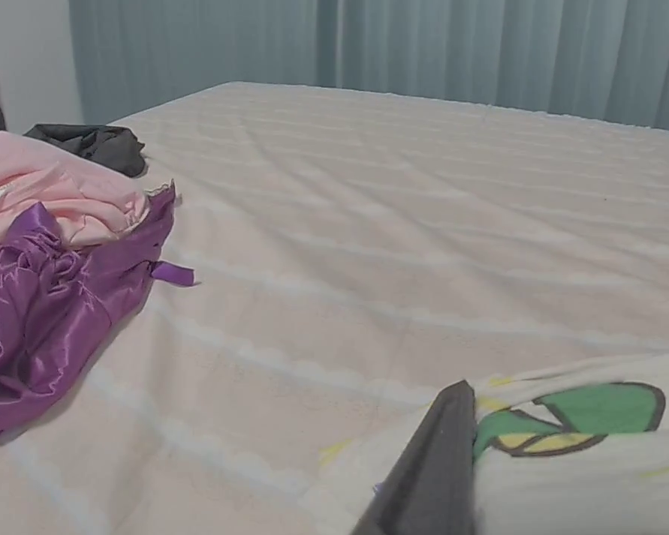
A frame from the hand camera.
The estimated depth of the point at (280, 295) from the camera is 34.5 centimetres.
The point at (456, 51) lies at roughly 114.7 centimetres from the camera.
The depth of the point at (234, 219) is 45.0 centimetres.
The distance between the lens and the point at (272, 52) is 144.1 centimetres.
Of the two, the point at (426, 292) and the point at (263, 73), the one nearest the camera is the point at (426, 292).
